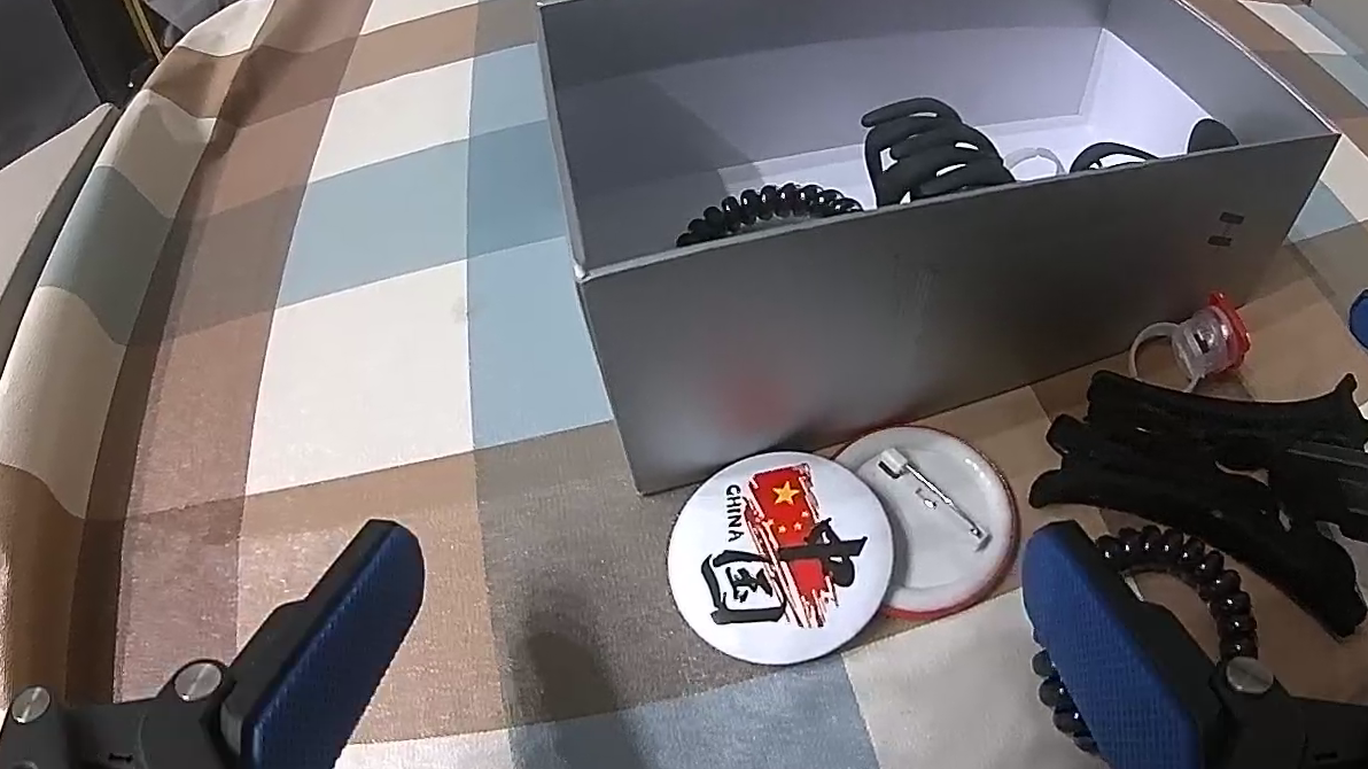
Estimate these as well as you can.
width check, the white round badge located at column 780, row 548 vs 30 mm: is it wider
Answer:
yes
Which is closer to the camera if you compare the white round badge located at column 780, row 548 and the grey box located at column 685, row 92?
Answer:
the white round badge
